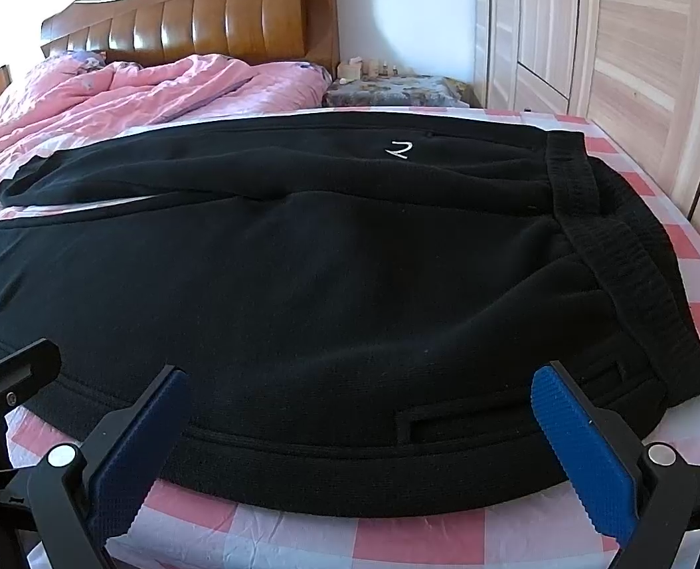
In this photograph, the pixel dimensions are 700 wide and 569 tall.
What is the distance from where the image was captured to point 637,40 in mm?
349

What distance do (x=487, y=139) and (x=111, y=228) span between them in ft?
1.361

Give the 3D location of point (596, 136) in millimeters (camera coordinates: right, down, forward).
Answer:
(341, -199, 465)

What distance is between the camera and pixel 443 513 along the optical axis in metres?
0.156

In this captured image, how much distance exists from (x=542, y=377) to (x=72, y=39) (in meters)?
2.531

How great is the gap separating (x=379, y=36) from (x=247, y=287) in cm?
170.5

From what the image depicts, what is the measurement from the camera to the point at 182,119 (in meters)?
1.011

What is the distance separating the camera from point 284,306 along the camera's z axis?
25.5 centimetres

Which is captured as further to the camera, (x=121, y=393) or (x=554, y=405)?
(x=121, y=393)

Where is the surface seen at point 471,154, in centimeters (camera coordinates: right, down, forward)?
(12.4, -13.1, 39.0)

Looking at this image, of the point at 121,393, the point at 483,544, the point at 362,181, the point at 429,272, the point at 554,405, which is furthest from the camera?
the point at 362,181

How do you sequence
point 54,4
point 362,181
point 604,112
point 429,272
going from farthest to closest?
1. point 54,4
2. point 604,112
3. point 362,181
4. point 429,272

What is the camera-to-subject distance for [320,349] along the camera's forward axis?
0.227 metres

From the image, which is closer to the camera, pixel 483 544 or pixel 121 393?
pixel 483 544

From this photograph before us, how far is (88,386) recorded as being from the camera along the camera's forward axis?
0.215 metres

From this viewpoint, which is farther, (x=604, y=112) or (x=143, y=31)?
(x=143, y=31)

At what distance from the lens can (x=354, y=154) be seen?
1.360 ft

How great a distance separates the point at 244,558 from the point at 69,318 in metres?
0.223

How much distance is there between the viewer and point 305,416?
193 mm

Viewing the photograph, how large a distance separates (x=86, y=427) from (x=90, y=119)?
1038 mm

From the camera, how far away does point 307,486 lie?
0.169 m

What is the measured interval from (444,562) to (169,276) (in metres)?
0.261

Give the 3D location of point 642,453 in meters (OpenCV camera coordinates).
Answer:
(0.060, 0.037, 0.064)
